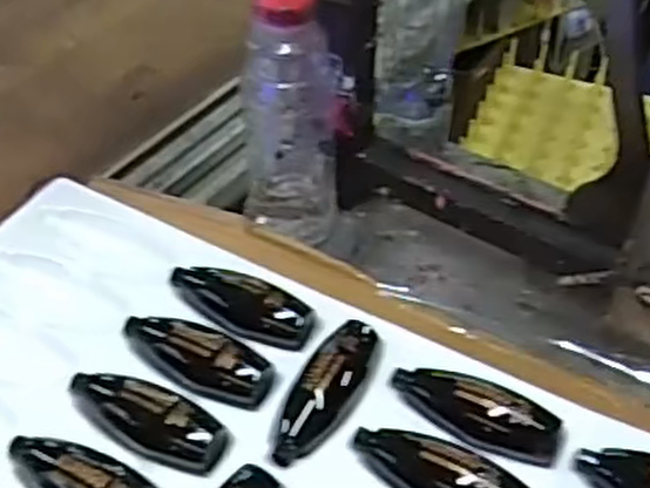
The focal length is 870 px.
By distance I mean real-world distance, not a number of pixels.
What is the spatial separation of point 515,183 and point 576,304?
141 mm

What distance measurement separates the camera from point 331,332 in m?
0.558

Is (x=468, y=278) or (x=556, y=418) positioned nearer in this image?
(x=556, y=418)

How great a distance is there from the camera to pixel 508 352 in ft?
1.942

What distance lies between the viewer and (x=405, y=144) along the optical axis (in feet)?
2.189

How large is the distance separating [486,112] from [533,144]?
86 millimetres

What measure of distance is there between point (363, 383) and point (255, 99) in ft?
0.651

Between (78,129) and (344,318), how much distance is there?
38.7cm

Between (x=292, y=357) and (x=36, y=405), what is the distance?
15.8 cm

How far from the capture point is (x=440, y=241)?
0.670m

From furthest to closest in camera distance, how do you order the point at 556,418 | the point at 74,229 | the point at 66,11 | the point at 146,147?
the point at 66,11
the point at 146,147
the point at 74,229
the point at 556,418

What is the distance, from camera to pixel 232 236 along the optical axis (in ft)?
2.144

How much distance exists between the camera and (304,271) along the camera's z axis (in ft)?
2.063

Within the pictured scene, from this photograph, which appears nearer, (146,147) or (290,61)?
(290,61)

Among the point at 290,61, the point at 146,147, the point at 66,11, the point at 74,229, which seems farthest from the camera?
the point at 66,11

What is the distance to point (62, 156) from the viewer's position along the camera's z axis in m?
0.795

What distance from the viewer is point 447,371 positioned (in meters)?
0.542

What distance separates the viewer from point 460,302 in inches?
24.81

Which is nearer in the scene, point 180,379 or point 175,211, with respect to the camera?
point 180,379

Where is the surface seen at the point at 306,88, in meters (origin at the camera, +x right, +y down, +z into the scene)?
(-0.012, -0.105, 0.586)

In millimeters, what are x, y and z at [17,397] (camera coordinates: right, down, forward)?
(-188, 94, 536)

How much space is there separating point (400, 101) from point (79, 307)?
277mm

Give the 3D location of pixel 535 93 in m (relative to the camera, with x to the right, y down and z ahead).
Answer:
(0.273, -0.195, 1.124)
